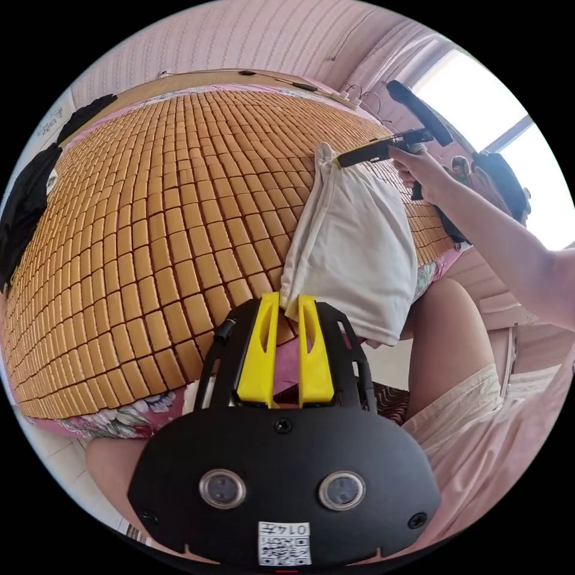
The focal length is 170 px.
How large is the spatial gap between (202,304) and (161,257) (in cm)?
7.0

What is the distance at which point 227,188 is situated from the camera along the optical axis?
0.189m

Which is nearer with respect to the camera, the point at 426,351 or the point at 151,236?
the point at 151,236

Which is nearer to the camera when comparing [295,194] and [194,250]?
[194,250]

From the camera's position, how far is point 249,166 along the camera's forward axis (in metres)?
0.210

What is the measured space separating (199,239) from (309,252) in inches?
4.82

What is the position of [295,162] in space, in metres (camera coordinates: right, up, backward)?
(0.008, 0.228, -0.242)

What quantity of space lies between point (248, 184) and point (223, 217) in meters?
0.070

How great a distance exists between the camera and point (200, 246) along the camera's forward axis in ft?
0.530

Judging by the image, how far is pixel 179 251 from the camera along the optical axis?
6.00 inches

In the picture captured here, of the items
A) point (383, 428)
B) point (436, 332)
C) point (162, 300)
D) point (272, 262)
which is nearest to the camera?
point (383, 428)

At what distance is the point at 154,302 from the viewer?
0.133 m

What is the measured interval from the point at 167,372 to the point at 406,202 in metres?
0.568

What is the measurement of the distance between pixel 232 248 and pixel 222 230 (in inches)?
1.03

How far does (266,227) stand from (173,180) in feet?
0.505

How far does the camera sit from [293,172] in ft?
0.763

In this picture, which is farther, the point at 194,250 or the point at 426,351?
the point at 426,351

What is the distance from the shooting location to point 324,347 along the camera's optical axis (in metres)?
0.080

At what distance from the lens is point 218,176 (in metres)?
0.189

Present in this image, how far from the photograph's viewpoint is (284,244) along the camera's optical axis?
19.4 centimetres

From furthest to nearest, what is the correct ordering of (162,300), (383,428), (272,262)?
(272,262)
(162,300)
(383,428)

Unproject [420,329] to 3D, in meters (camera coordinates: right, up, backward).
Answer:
(0.287, -0.079, -0.303)

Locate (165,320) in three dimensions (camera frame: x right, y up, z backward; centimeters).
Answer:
(-11.9, -2.6, -13.4)
